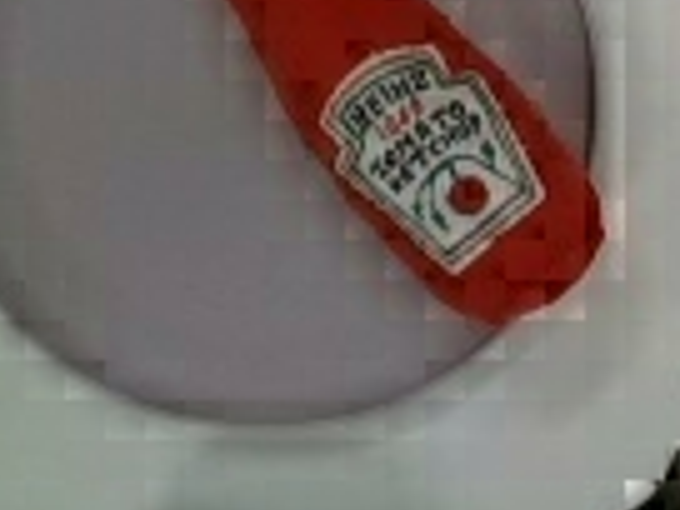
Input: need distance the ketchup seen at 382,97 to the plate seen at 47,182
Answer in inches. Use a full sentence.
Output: The actual distance between the ketchup seen at 382,97 and the plate seen at 47,182 is close to 4.9 in.
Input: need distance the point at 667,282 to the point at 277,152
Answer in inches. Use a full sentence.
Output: The actual distance between the point at 667,282 and the point at 277,152 is close to 5.6 in.
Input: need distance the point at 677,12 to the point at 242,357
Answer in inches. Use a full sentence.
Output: The actual distance between the point at 677,12 and the point at 242,357 is close to 7.7 in.
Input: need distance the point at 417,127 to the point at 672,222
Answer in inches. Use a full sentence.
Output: The actual distance between the point at 417,127 and the point at 672,222 is close to 4.0 in.
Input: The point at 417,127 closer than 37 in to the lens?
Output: Yes
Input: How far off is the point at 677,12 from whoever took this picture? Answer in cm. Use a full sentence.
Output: Looking through the camera, the point at 677,12 is about 53.3 cm away.
